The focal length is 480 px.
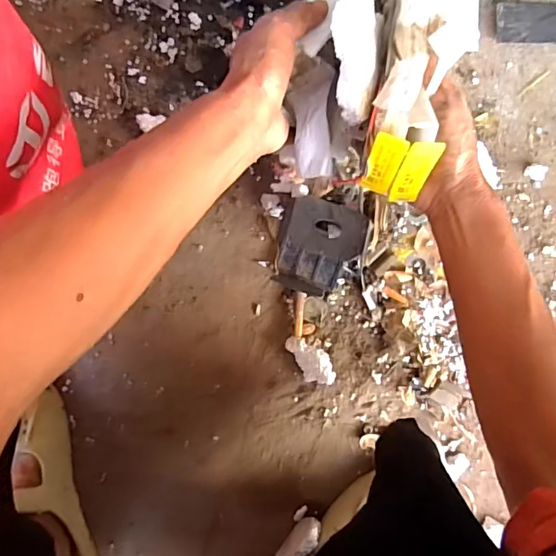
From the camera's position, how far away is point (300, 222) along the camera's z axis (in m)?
0.438

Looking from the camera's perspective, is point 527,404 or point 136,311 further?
point 136,311

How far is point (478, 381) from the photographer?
31.9cm

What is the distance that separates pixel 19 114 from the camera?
315mm

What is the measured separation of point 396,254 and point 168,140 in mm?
283

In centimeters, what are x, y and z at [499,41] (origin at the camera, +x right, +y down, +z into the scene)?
(22.0, -23.1, 46.0)

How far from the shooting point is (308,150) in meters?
0.395

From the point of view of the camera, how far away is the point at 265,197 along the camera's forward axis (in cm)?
49.2

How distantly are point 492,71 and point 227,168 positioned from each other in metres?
0.323

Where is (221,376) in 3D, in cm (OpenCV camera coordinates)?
(-5.8, 10.6, 51.2)

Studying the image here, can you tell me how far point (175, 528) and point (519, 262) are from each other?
17.86 inches

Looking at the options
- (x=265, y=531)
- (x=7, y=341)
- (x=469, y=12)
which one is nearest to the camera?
(x=7, y=341)

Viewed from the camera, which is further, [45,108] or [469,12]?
[469,12]

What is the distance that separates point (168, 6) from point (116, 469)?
47.8cm

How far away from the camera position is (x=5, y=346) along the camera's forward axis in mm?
205

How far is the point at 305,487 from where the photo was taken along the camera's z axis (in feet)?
1.684

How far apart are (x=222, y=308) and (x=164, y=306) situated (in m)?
0.059

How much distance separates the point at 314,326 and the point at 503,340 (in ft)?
0.746

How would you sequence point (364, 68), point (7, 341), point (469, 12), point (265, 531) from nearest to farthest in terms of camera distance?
point (7, 341), point (364, 68), point (469, 12), point (265, 531)

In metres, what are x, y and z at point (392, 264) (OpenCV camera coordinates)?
(0.120, -0.013, 0.484)

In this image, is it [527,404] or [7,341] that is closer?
[7,341]

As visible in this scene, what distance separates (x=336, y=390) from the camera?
505 millimetres

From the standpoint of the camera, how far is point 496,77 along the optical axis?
1.540 ft
